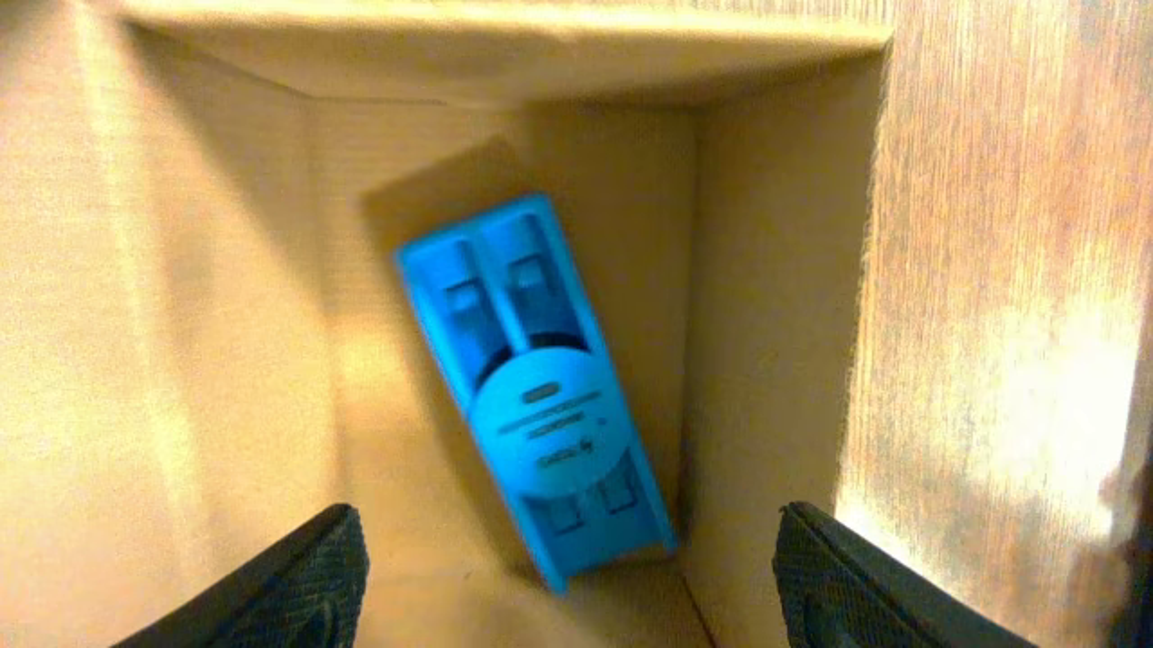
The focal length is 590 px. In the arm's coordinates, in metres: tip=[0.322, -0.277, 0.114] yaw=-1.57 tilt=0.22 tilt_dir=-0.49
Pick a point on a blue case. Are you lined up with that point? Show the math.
Blue case: at (498, 297)
Going straight down, the gripper lands at: (543, 352)
Error right in the picture ≈ -0.014 m
Error up in the picture ≈ 0.018 m
Picture right, in the arm's axes = (cos(yaw), sin(yaw)) = (cos(-1.57), sin(-1.57)) = (0.001, -1.000)
Picture up, in the arm's axes = (-sin(yaw), cos(yaw)) = (1.000, 0.001)
Move = error right * picture right + error up * picture up = -0.014 * (0.001, -1.000) + 0.018 * (1.000, 0.001) = (0.018, 0.014) m
Target = tip + move = (0.322, -0.277) + (0.018, 0.014) = (0.340, -0.263) m
Length of the move = sqrt(0.018^2 + 0.014^2) = 0.023 m
Lined up (within 0.02 m)? 0.023 >= 0.02, so no
